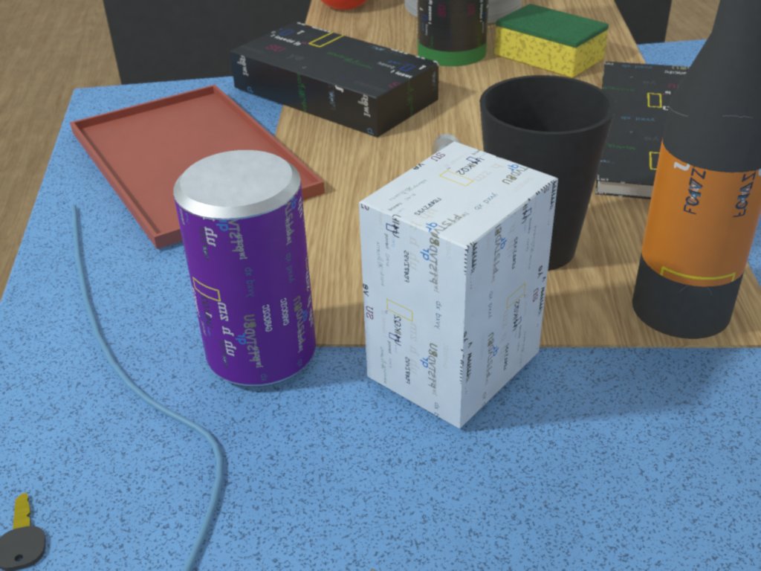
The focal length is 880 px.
Say the depth of the box at pixel (336, 77).
Answer: approx. 75.3 cm
From the camera, how far is pixel (480, 519)?
Answer: approx. 43.0 cm
So how far away from us is the can at pixel (248, 265) in this picture?
Answer: approx. 44.9 cm
From where the camera stands, is the key at pixel (21, 539) or the sponge at pixel (551, 39) closer?
Answer: the key
